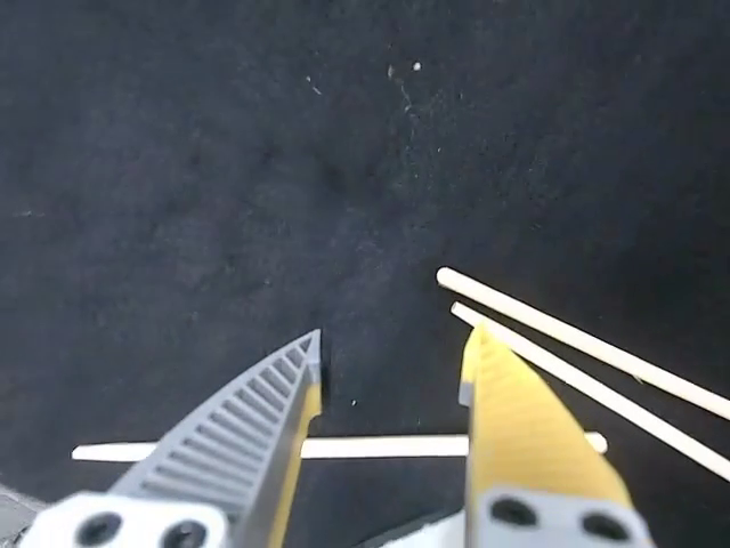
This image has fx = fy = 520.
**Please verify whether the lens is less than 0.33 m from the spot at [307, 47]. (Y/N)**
Y

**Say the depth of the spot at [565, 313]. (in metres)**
around 0.169 m

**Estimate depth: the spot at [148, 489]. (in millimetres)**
around 80 mm

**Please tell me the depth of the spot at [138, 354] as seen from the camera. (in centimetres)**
around 19.1 cm

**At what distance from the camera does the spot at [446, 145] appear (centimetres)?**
around 16.2 cm

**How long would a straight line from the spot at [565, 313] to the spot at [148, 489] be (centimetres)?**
around 13.6 cm

